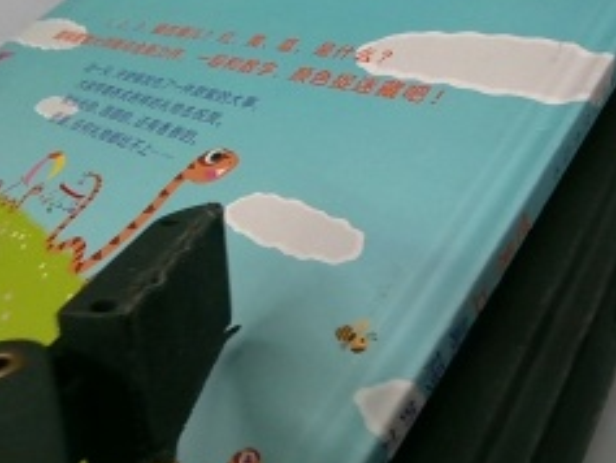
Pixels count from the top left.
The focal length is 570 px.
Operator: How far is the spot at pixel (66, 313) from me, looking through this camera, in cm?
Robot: It's roughly 6.6 cm from the lens.
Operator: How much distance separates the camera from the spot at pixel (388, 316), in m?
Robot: It's about 0.093 m away.
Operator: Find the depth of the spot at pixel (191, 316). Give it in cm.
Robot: Depth: 8.2 cm.
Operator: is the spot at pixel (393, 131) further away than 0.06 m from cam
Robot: Yes
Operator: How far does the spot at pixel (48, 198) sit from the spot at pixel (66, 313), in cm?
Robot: Straight line: 12.0 cm.
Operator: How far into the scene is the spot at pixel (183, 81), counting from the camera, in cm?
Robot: That's 18.9 cm.
